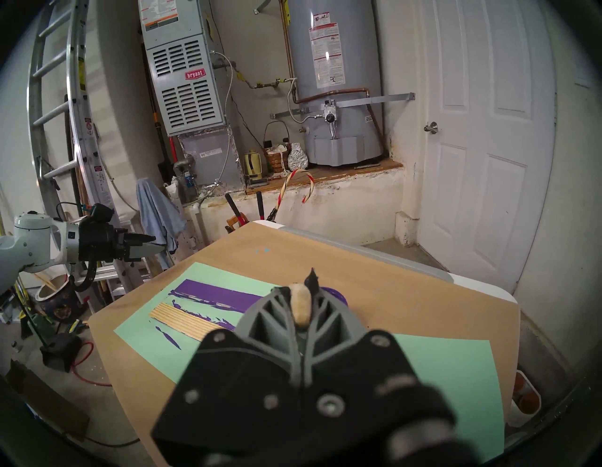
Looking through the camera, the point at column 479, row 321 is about 11.4 inches away.
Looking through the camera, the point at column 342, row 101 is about 55.5 inches away.
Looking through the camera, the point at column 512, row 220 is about 33.5 inches away.
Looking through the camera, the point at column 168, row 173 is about 66.6 inches away.
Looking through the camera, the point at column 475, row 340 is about 10.5 inches away.
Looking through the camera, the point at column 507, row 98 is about 28.8 inches away.
